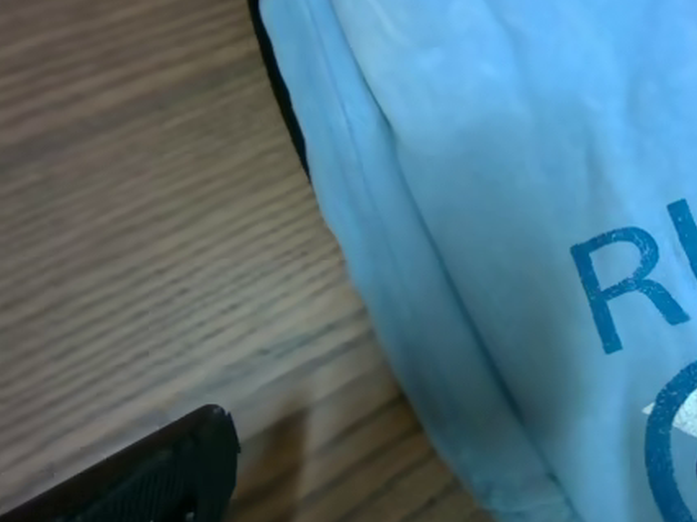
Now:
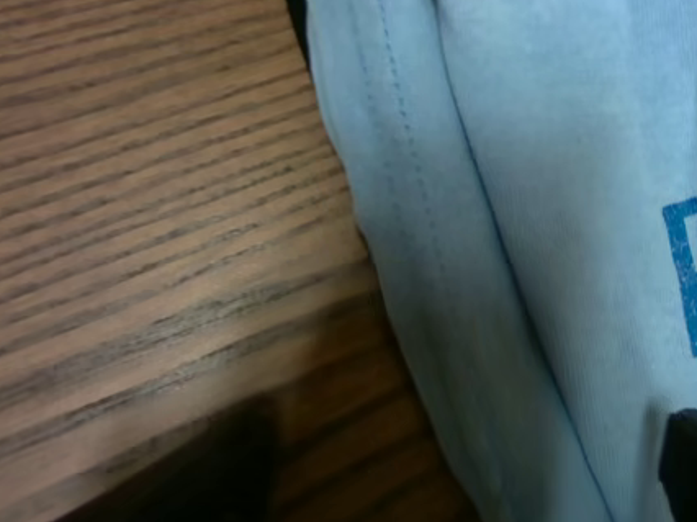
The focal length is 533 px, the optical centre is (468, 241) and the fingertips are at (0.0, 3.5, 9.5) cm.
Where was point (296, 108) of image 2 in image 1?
[306, 210]
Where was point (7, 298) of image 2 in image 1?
[131, 362]
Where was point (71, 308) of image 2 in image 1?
[171, 364]
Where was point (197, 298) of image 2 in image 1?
[252, 349]
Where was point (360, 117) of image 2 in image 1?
[348, 215]
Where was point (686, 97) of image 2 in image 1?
[578, 167]
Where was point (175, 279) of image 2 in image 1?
[236, 337]
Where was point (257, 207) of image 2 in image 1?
[285, 281]
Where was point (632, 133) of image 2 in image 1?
[540, 198]
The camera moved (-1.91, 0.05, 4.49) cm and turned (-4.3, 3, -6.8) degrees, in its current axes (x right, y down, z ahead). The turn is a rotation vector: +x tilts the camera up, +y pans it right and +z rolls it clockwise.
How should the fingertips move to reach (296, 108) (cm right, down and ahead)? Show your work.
Match in image 1: (306, 210)
Lens distortion: small
Without the rotation = (306, 210) rotated by (4.3, -3, 6.8) degrees = (281, 148)
Shift in y = 148 - 108 = 40 px
Pixels from centre = 148 - 241 = -93 px
Depth = (focal length × move down - pixels from centre × move ahead) / shift = (533 × 0.05 - (-93) × 4.49) / 40 = (26.65 - (-417.57)) / 40 = 444.22 / 40 = 11.1 cm
Right of the camera = (x - centre x) × depth / focal length = (296 - 468) × 11.1 / 533 = -3.6 cm
Down from the camera = (y - centre y) × depth / focal length = (108 - 241) × 11.1 / 533 = -2.8 cm
Offset = (right, down, depth) - fingertips = (-3.6, -2.8, 11.1) - (0.0, 3.5, 9.5) = (-3.6, -6.3, 1.6) cm
Between the fingers? no
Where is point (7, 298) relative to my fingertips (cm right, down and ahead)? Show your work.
Match in image 1: (131, 362)
Lens distortion: small
Without the rotation = (131, 362) rotated by (4.3, -3, 6.8) degrees = (85, 281)
Shift in x = 85 - 7 = 78 px
Pixels from centre = 85 - 468 = -383 px
Depth = (focal length × move right - pixels from centre × move ahead) / shift = (533 × (-1.91) - (-383) × 4.49) / 78 = (-1018.03 - (-1719.67)) / 78 = 701.64 / 78 = 9.0 cm
Right of the camera = (x - centre x) × depth / focal length = (7 - 468) × 9.0 / 533 = -7.8 cm
Down from the camera = (y - centre y) × depth / focal length = (298 - 241) × 9.0 / 533 = 1.0 cm
Offset = (right, down, depth) - fingertips = (-7.8, 1.0, 9.0) - (0.0, 3.5, 9.5) = (-7.8, -2.5, -0.5) cm
Between the fingers? no
